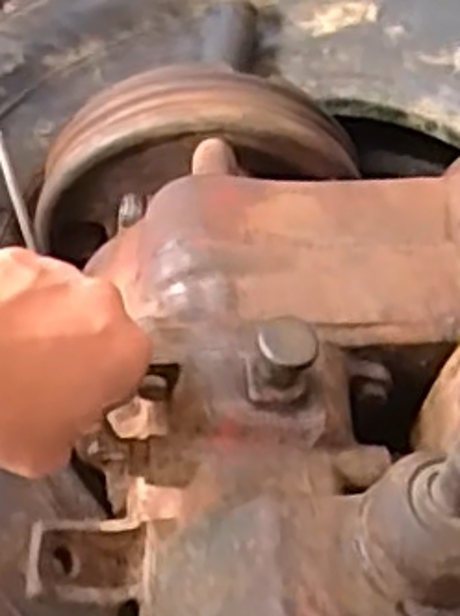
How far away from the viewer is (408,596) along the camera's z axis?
0.42 meters

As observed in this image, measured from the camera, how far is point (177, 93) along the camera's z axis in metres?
0.65

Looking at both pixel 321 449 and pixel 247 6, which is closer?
pixel 321 449

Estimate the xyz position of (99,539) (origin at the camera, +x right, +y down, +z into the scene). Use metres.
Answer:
(-0.069, 0.120, 0.583)

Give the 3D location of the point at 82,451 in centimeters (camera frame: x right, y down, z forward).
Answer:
(-7.7, 7.5, 57.7)

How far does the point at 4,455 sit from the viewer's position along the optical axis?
45.2cm

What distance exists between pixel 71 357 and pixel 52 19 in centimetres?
42.4

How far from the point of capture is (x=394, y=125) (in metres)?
0.78

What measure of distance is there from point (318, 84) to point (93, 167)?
207 mm

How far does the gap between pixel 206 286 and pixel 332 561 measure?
0.17 m

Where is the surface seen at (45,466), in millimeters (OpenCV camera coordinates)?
(-78, 66, 465)

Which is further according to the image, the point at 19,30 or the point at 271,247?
the point at 19,30

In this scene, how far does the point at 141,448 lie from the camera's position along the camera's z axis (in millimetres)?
515

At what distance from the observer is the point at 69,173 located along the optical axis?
674mm

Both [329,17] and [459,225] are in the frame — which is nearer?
[459,225]

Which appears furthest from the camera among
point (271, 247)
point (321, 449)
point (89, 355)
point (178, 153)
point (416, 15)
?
point (416, 15)

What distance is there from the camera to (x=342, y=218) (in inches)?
23.38

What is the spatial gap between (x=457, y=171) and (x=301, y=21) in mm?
239

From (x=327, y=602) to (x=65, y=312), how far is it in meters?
0.16

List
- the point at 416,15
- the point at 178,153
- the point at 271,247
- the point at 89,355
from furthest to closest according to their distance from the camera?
the point at 416,15 → the point at 178,153 → the point at 271,247 → the point at 89,355

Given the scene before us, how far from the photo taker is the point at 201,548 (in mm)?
471

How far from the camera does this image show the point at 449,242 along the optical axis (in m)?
0.58

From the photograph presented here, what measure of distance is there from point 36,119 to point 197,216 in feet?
0.83
